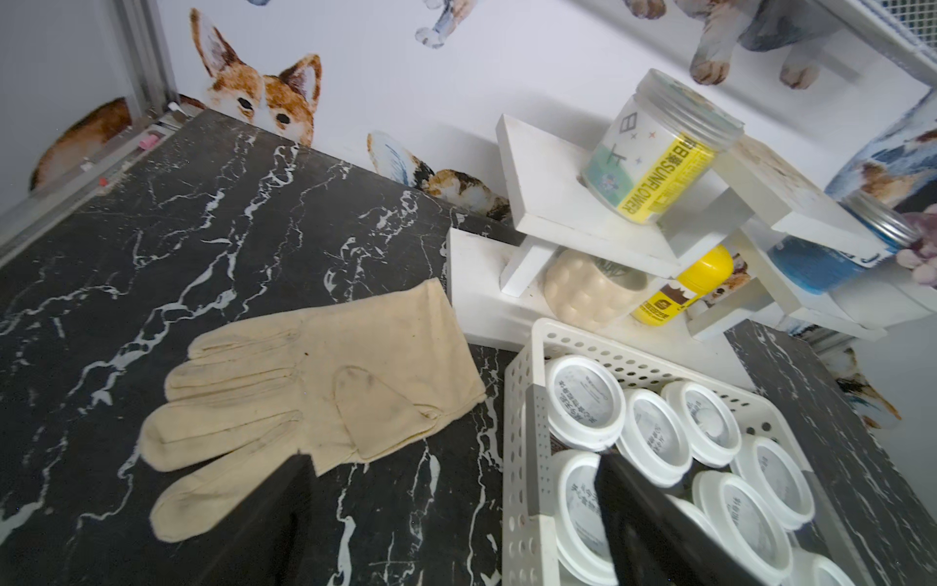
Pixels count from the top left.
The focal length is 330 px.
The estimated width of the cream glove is 12.5 cm.
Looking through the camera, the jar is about 24.7 cm away.
